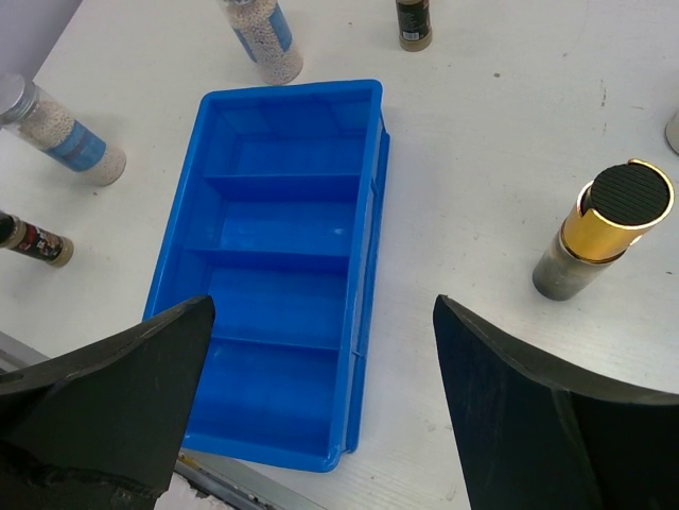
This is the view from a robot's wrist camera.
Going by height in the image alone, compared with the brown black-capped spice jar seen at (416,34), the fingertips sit lower.
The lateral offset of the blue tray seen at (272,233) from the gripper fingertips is 0.071 meters to the left.
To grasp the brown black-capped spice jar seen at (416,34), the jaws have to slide right.
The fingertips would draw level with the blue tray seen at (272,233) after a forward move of 0.237 meters.
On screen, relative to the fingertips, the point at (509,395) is lower.
